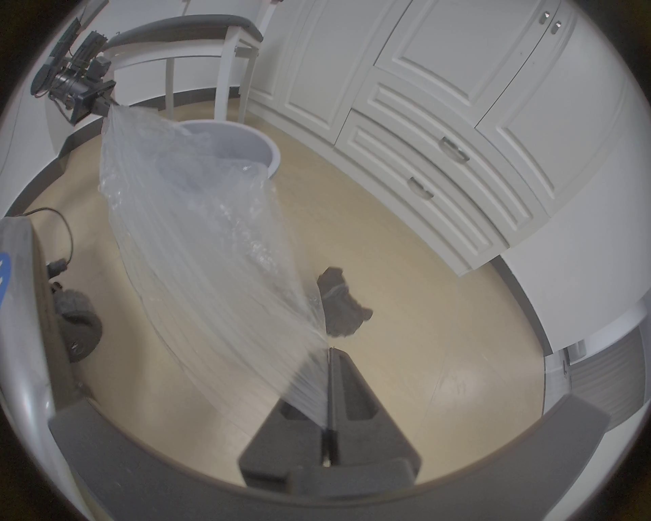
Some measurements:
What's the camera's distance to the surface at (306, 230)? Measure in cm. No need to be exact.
From the lens, the surface at (306, 230) is about 48cm away.
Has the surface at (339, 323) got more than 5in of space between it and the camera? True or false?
true
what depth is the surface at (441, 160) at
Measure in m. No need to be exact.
The surface at (441, 160) lies at roughly 0.47m from the camera.
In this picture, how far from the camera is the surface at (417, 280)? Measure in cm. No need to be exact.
Measured from the camera, the surface at (417, 280) is 55cm away.
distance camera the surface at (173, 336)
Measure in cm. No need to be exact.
The depth of the surface at (173, 336) is 21cm.
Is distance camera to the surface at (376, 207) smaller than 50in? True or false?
true
